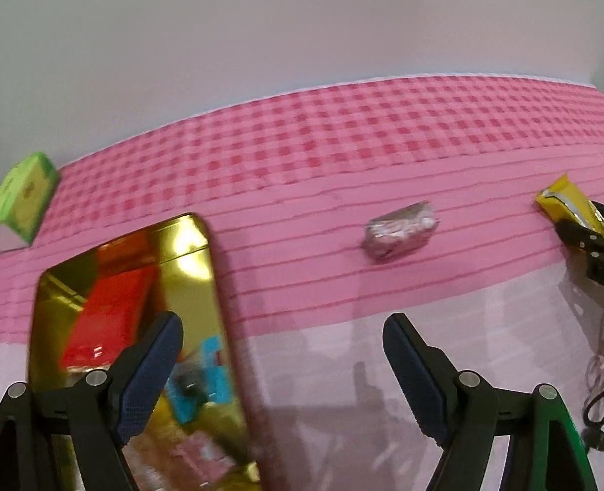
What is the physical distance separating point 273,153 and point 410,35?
0.243 meters

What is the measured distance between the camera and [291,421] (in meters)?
0.167

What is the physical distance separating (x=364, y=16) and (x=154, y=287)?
14.45 inches

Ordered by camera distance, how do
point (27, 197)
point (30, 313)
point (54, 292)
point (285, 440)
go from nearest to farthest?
point (285, 440), point (54, 292), point (30, 313), point (27, 197)

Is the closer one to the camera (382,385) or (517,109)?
(382,385)

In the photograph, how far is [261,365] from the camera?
0.620 ft

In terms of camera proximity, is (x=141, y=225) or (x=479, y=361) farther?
(x=141, y=225)

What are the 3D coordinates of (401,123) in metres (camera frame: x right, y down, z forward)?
(0.109, -0.129, 0.297)

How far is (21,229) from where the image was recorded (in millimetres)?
266

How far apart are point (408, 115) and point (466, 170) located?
9.6 centimetres

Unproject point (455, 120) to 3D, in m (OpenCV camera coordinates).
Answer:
(0.176, -0.137, 0.291)

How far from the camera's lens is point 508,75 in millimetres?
342

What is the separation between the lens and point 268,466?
15.0 cm

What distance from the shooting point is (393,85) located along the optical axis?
0.340m

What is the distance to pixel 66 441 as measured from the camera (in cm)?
14.5

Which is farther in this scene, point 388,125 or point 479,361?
point 388,125

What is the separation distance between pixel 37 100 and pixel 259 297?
415 millimetres

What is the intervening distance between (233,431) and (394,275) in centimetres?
15.2

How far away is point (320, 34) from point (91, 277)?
1.167 ft

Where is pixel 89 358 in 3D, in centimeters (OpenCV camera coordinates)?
(-13.1, 7.3, 14.8)

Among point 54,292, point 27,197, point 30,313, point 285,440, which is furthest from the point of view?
point 27,197

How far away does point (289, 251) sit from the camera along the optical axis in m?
0.232

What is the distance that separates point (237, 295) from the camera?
219 millimetres
